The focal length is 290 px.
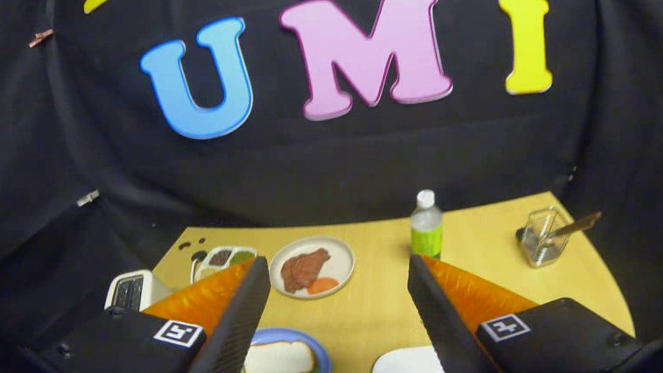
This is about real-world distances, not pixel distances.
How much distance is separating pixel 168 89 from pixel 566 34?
1.12 m

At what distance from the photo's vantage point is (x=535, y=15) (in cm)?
45.5

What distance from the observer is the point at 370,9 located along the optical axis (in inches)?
20.03

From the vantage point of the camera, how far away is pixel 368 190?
2.567 feet

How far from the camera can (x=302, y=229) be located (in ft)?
2.69

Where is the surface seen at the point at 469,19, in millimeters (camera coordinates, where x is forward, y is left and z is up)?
(497, -319, 430)

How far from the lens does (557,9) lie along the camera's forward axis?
427 millimetres

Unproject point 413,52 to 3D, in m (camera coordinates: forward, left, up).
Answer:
(0.558, -0.185, 0.341)

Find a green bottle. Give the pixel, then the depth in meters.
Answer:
(426, 228), 0.496 meters

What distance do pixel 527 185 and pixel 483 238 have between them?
0.31m

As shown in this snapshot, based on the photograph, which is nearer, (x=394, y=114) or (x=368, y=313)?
(x=368, y=313)

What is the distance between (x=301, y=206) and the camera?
833 mm

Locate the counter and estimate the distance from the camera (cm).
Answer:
(377, 314), 50.7 cm

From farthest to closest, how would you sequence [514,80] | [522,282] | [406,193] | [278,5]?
[406,193]
[514,80]
[278,5]
[522,282]

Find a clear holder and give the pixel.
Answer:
(544, 239)

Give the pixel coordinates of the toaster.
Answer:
(130, 291)

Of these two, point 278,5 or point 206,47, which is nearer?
point 278,5

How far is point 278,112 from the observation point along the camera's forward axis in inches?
26.55

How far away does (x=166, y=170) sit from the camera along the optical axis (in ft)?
2.70

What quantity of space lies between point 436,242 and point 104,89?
1066 mm

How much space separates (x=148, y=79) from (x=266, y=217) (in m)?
0.60

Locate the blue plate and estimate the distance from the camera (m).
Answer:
(317,349), 0.429 m
